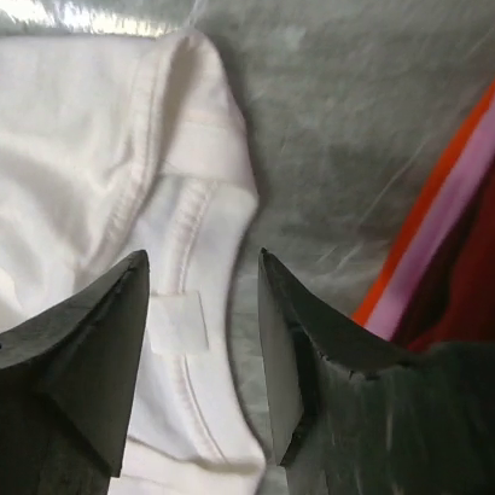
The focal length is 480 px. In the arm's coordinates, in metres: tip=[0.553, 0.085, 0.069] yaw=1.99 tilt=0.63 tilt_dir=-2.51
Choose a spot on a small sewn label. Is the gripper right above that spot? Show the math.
Small sewn label: at (175, 324)
Where the gripper would land: (221, 224)
Offset right in the picture ≈ -0.019 m
Offset up in the picture ≈ -0.046 m
Picture right, in the arm's axes = (cos(yaw), sin(yaw)) = (cos(1.99), sin(1.99)) = (-0.407, 0.913)
Picture up, in the arm's axes = (-sin(yaw), cos(yaw)) = (-0.913, -0.407)
Move = offset right · picture right + offset up · picture up = -0.019 · (-0.407, 0.913) + (-0.046) · (-0.913, -0.407) = (0.050, 0.001) m
New position = tip + move = (0.553, 0.085) + (0.050, 0.001) = (0.603, 0.086) m
Distance to move = √(0.050² + 0.001²) = 0.050 m
Lined up (within 0.02 m)? 0.050 ≥ 0.02, so no
